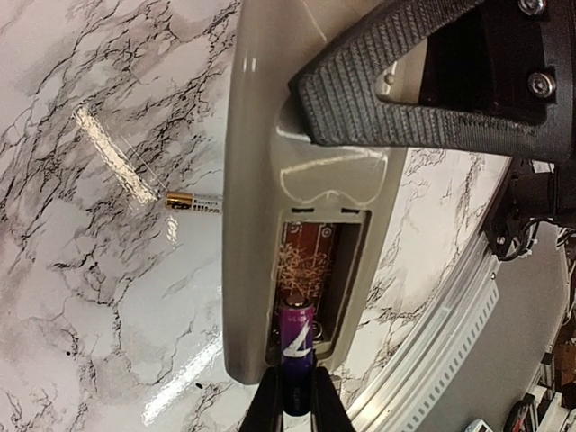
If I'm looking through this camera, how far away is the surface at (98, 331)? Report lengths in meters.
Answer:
It's 0.15 meters away.
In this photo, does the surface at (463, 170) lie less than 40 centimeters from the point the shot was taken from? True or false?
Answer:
True.
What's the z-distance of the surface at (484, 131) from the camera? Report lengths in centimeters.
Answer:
Roughly 6 centimeters from the viewpoint.
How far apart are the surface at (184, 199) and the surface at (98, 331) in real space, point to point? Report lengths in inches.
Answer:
roughly 4 inches
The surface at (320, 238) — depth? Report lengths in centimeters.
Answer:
I'd say 9 centimeters.
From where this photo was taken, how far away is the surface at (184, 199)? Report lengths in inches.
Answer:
Somewhere near 7 inches.
